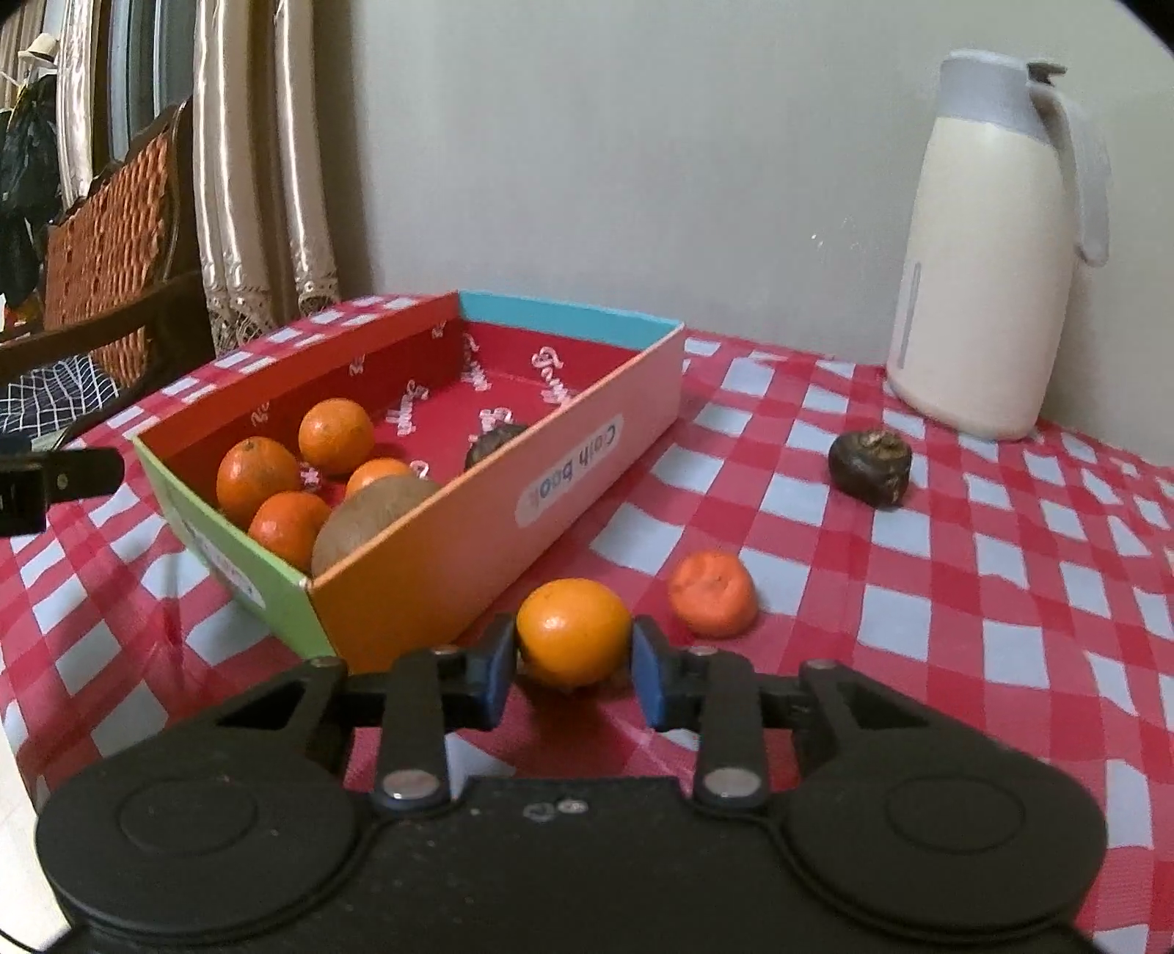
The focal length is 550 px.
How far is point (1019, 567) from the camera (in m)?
0.19
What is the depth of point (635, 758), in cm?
14.3
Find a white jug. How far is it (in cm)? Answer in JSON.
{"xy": [991, 250], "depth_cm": 23.3}
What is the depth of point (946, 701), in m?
0.14
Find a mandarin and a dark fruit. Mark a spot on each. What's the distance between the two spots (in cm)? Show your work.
Mandarin: at (574, 632), depth ≈ 12.8 cm
Dark fruit: at (870, 467), depth ≈ 23.2 cm
Difference across the image ≈ 14.8 cm
Depth difference = 23.2 − 12.8 = 10.4 cm
Straight-line distance = √(difference across the image² + depth difference²) = √(14.8² + 10.4²) = 18.1 cm
